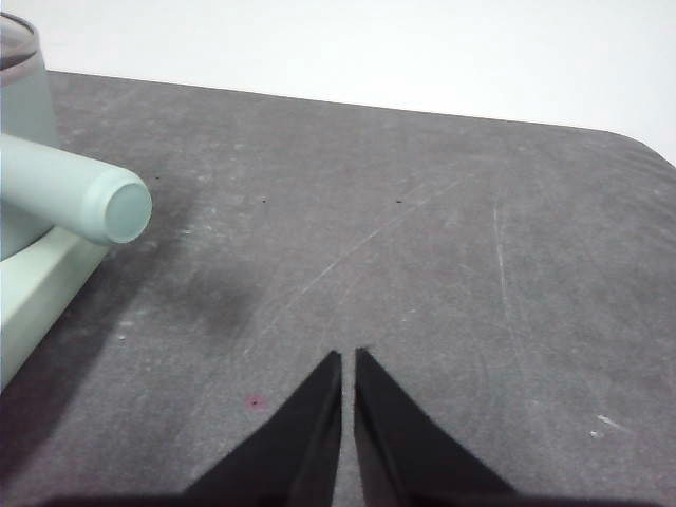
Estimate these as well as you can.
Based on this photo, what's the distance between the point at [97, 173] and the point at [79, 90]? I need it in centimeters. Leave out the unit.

52.2

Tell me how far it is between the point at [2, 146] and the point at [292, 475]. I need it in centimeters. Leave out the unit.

20.2

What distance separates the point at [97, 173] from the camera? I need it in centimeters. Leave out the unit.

17.8

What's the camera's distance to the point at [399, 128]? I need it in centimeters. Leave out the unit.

62.5

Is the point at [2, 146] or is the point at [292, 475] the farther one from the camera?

point at [2, 146]

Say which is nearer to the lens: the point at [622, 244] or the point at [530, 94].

point at [622, 244]

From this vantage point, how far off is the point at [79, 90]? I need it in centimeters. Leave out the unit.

60.5

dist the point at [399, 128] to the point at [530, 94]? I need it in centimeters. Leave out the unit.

20.4

